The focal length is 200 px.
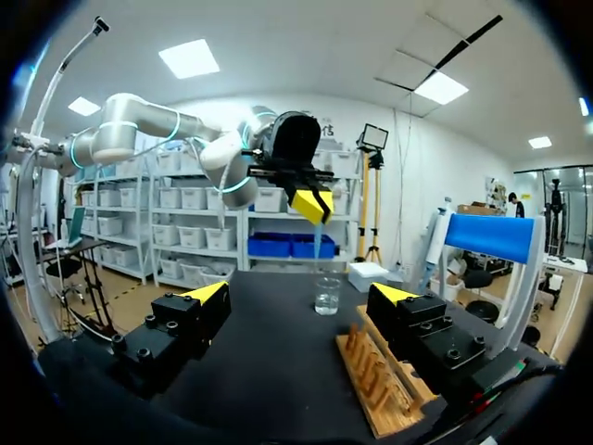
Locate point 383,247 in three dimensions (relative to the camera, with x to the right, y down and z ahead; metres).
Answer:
(1.142, 0.419, 2.518)

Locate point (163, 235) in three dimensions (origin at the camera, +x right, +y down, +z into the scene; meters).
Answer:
(-1.530, 0.204, 1.791)

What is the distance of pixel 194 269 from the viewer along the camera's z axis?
1.82 meters

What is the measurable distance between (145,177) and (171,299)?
2.71 metres

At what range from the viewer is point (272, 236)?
7.354 ft

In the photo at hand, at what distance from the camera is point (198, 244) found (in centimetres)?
186.2

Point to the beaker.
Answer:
(326, 295)

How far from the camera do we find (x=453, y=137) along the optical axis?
101.22 inches

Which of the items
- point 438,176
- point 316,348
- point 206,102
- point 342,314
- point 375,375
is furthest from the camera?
point 438,176

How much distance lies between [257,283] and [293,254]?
121.5 centimetres

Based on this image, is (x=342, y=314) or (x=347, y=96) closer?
(x=342, y=314)

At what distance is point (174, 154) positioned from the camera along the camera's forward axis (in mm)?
1792

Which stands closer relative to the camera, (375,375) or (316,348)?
(375,375)

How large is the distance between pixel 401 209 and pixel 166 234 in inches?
118.22

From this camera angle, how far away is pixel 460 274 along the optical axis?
2.08 m

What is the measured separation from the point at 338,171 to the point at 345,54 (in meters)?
1.32

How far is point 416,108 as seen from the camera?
91.30 inches

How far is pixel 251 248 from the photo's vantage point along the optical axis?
183.7 centimetres

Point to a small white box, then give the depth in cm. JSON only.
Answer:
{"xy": [370, 274], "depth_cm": 58.2}
